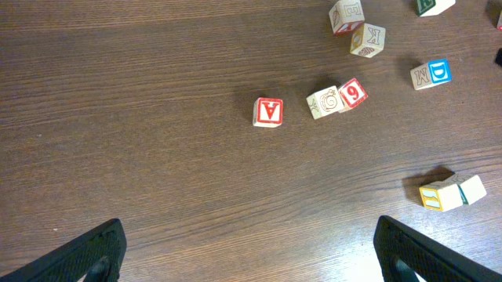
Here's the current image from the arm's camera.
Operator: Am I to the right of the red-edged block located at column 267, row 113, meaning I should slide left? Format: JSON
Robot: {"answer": false}
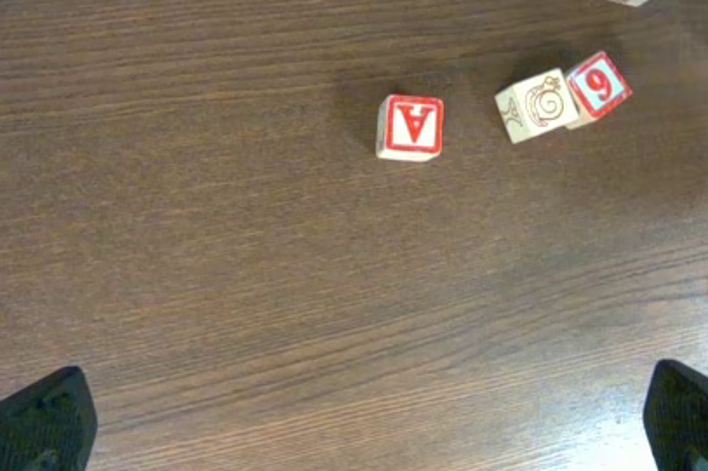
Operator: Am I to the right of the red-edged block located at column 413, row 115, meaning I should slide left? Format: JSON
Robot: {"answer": false}
